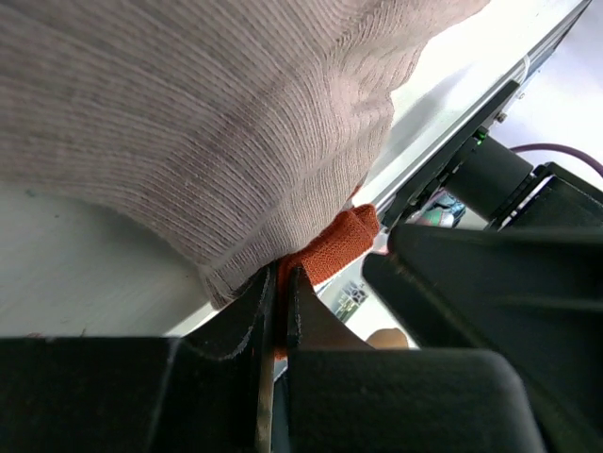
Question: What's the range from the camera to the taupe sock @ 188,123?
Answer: 2.7 inches

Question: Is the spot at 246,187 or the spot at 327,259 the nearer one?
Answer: The spot at 246,187

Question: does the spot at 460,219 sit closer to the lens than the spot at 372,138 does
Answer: No

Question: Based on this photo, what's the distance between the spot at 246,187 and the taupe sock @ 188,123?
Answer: 1.0 inches

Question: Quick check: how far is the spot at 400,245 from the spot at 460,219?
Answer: 26.1 inches

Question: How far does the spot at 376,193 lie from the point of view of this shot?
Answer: 9.4 inches

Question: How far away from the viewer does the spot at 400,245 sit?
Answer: 5.3 inches

